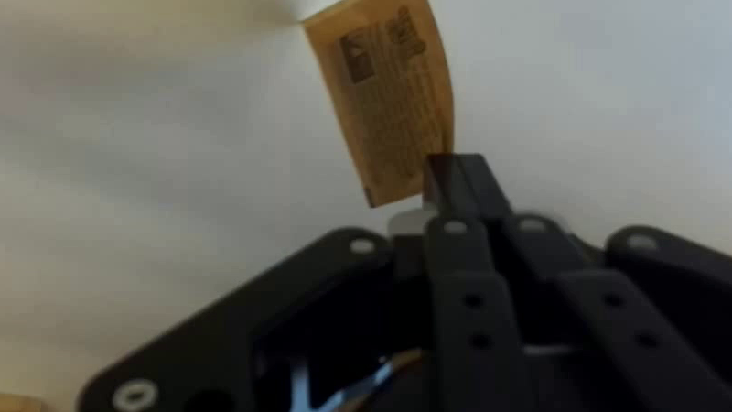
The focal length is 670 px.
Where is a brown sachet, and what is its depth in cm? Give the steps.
Location: (384, 90)
Edges: (333, 106), (447, 64)
Size in the image = √((447 − 333)² + (106 − 64)²) = 121 px
Physical size ≈ 3.2 cm
Depth = focal length × physical size / size in the image = 670 × 3.2 / 121 = 17.7 cm
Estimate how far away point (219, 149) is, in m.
0.232
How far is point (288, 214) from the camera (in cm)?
25.9
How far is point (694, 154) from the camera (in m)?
0.284
